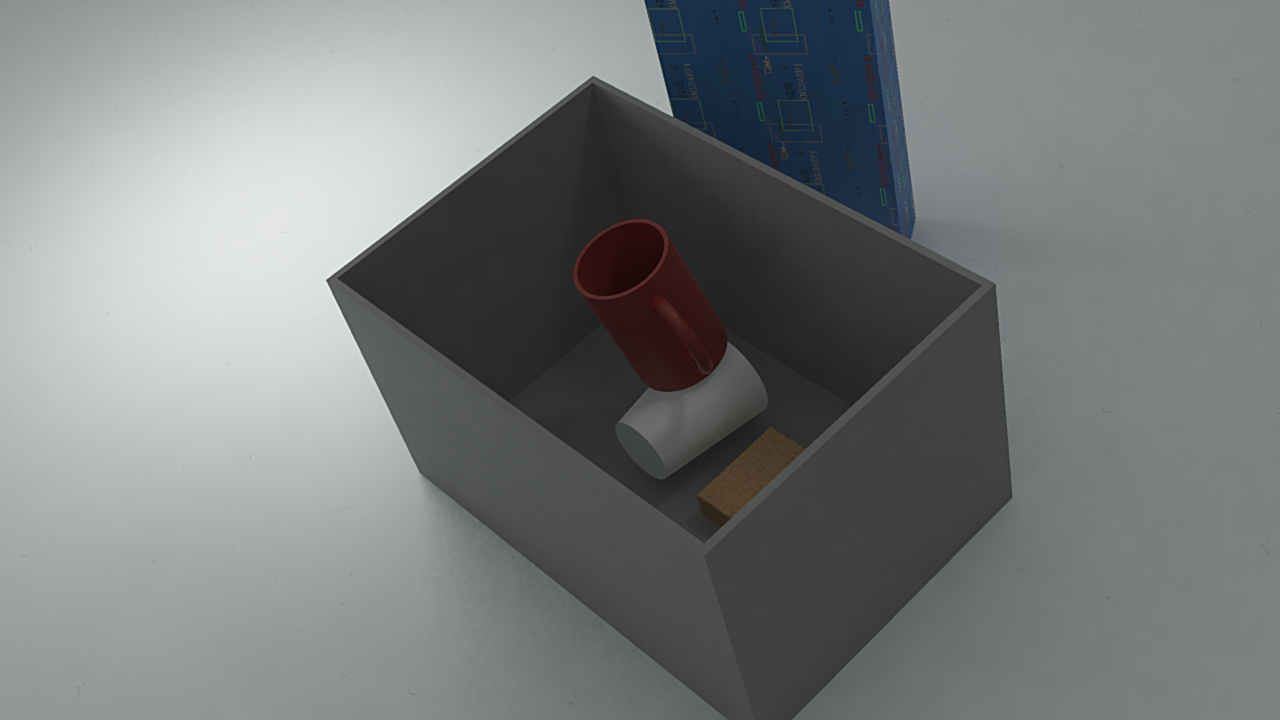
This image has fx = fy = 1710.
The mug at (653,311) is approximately 0.07 m in width.
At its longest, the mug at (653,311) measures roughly 0.13 m.
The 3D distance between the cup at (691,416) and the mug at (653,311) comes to 0.10 m.
